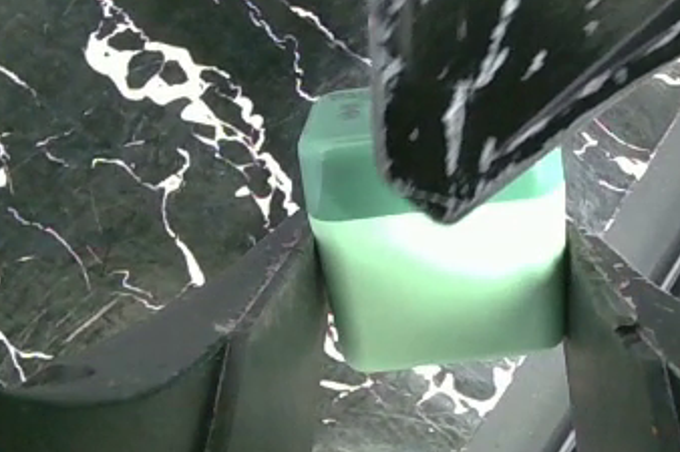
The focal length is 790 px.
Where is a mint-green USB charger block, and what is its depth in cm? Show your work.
Position in the image: (423, 294)
Edges: (314, 236), (564, 207)
Apparent size = √((564 − 314)² + (236 − 207)²) = 252 px
Actual size ≈ 3.9 cm
Distance = focal length × actual size ÷ apparent size = 790 × 3.9 ÷ 252 = 12.2 cm
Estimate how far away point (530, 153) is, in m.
0.090
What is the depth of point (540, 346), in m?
0.135
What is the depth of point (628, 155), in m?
0.325
